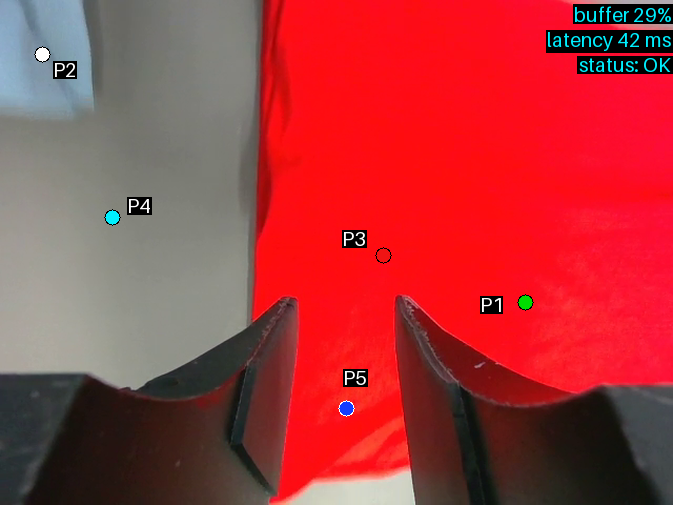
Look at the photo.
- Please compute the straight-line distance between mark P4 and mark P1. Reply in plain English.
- Around 25 cm.
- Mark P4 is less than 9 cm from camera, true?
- no
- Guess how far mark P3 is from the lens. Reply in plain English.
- About 24 cm from the camera.
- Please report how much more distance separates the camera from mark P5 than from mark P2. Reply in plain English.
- 13 cm behind.
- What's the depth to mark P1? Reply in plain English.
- About 28 cm from the camera.
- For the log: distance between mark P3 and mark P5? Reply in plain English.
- I get 11 cm.
